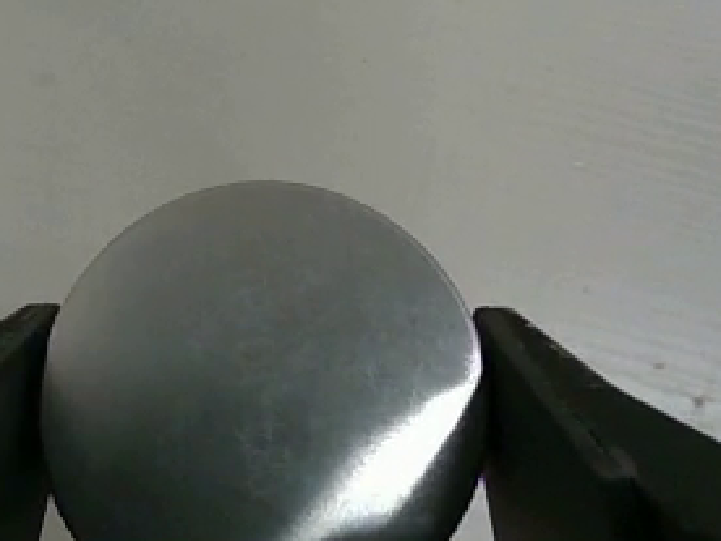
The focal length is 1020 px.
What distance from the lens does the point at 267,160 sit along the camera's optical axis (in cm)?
29.0

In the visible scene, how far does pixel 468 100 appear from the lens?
11.73 inches

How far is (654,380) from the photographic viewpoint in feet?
0.937

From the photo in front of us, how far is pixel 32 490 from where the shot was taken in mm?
133

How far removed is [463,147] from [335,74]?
4.3cm

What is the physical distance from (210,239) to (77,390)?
2.6 centimetres

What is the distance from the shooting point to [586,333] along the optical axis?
0.287 metres

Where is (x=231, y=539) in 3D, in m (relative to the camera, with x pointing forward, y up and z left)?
(0.121, -0.032, 0.015)

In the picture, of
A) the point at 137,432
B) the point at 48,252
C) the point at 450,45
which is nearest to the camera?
the point at 137,432

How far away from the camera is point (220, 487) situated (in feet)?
0.402

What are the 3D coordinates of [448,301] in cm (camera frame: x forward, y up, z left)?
(13.3, -0.4, -1.1)

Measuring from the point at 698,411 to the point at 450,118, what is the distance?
0.348 feet

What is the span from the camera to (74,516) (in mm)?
123

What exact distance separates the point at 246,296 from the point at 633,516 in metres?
0.063

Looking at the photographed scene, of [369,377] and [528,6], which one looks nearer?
[369,377]

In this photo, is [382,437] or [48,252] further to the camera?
[48,252]

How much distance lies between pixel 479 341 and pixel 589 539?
0.050 metres

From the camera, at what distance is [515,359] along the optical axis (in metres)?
0.123

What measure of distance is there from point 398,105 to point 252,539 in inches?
7.61

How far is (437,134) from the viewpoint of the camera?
0.295 metres

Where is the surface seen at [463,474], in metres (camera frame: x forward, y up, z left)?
(0.129, -0.025, -0.013)

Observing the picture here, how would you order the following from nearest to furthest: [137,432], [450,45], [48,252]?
[137,432] → [48,252] → [450,45]
